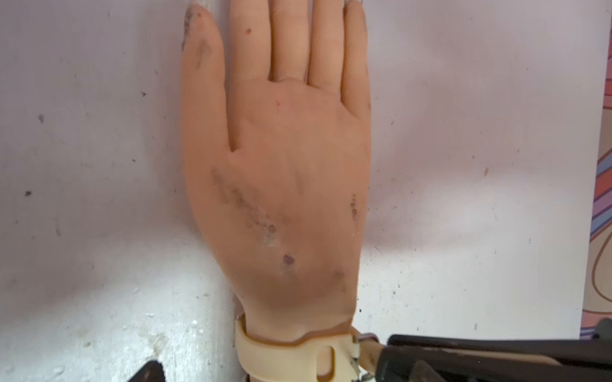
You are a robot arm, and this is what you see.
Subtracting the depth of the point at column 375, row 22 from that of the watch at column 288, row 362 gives -7.1 centimetres.
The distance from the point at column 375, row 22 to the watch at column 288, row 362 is 18.2 centimetres.
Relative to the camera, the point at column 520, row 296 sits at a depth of 33.9 centimetres.
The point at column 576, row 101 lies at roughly 40.2 centimetres from the camera.
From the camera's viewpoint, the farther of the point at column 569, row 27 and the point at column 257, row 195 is the point at column 569, row 27.
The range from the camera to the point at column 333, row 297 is 12.8 centimetres.
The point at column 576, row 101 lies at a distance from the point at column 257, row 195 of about 46.1 centimetres.
